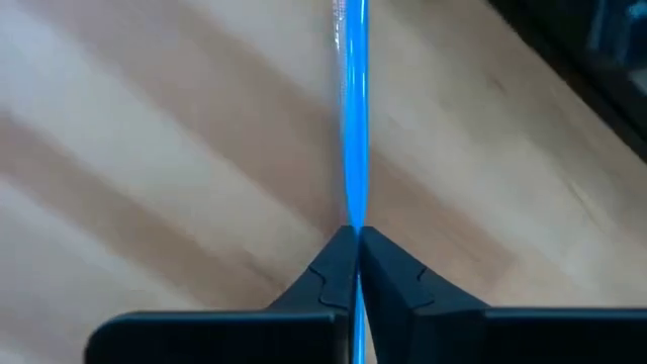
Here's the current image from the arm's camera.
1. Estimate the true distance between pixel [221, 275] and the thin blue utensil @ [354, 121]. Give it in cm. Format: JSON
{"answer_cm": 6.9}
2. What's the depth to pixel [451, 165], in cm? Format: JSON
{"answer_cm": 12.0}
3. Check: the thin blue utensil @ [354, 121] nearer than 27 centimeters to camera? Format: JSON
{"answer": true}
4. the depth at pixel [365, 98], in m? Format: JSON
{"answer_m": 0.111}
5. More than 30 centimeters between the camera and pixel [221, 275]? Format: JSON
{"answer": false}
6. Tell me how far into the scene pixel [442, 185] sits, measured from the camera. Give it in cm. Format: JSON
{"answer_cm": 12.0}
